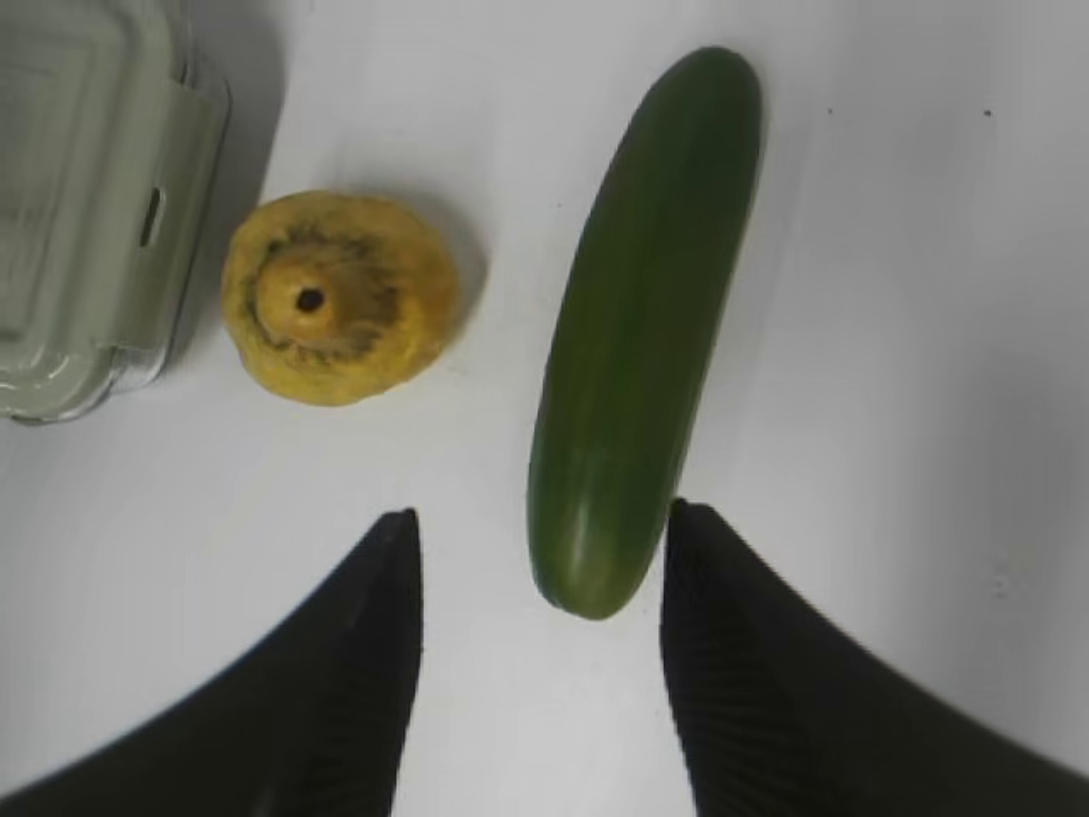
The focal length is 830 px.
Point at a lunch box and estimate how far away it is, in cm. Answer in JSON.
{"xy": [85, 205], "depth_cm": 26.2}
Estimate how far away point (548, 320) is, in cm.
29.1
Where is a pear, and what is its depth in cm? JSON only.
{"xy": [337, 297], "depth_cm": 22.0}
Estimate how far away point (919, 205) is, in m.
0.267
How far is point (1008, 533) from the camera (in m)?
0.258
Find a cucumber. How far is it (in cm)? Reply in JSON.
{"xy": [633, 324], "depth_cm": 24.7}
